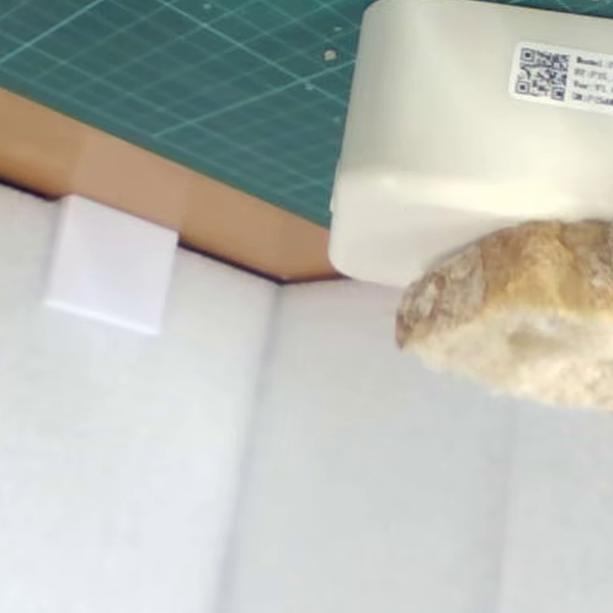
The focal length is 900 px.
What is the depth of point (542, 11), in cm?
27.4
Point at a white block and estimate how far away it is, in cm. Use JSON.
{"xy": [111, 260], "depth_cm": 58.1}
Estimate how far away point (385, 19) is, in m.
0.28
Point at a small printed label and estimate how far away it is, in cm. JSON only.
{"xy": [593, 81], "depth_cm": 27.2}
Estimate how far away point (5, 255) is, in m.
0.55
